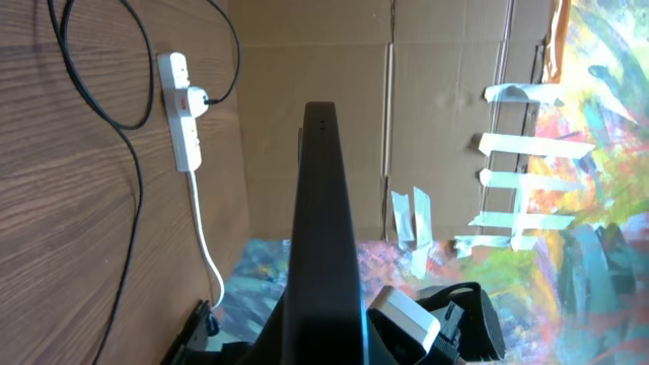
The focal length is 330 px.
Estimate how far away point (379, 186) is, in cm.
102.1
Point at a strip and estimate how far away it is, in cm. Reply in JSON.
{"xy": [537, 146], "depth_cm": 96.1}
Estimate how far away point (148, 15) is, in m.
0.518
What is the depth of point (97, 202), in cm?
40.5
